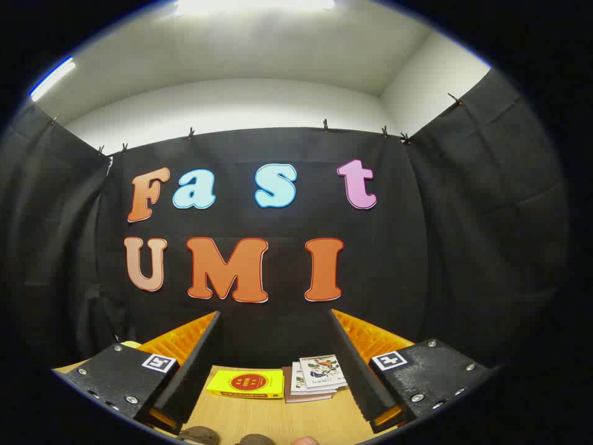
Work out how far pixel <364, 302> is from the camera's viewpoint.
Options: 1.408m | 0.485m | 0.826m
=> 0.826m
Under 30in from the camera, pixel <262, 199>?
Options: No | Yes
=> No
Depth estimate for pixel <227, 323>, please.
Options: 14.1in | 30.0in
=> 30.0in
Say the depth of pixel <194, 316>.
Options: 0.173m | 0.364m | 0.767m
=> 0.767m
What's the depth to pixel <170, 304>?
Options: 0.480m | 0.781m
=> 0.781m
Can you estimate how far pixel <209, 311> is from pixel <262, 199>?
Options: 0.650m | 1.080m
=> 0.650m
